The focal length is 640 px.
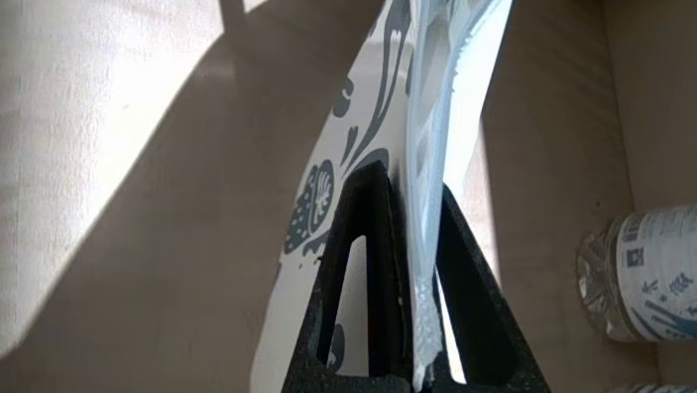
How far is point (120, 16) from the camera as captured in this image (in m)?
0.202

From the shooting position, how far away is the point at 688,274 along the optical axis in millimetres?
297

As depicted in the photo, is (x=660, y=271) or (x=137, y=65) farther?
(x=660, y=271)

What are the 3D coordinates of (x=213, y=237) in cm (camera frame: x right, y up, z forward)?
(-4.3, -1.3, 20.6)

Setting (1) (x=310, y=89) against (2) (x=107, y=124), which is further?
(1) (x=310, y=89)

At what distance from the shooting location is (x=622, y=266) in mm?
322

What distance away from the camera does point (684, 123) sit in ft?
1.272

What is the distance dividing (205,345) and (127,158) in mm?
62

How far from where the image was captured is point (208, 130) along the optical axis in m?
0.213

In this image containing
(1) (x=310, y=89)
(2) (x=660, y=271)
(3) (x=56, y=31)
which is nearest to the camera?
(3) (x=56, y=31)

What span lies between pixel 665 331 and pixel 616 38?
204 millimetres

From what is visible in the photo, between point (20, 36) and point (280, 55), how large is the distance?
8.8 centimetres

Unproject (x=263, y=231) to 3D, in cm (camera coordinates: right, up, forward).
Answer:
(-2.9, -1.2, 21.8)

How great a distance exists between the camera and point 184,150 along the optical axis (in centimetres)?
20.6

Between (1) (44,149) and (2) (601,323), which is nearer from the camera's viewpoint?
(1) (44,149)

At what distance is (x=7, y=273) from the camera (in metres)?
0.175

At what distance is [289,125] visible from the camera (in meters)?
0.235

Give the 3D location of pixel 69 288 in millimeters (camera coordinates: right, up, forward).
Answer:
(-78, -26, 178)

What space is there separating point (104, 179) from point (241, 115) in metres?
0.054

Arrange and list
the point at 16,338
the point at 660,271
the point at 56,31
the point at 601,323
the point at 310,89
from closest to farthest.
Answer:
1. the point at 16,338
2. the point at 56,31
3. the point at 310,89
4. the point at 660,271
5. the point at 601,323

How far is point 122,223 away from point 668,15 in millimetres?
360

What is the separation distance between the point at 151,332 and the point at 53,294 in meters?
0.029

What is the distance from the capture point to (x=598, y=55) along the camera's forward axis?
41.6 centimetres
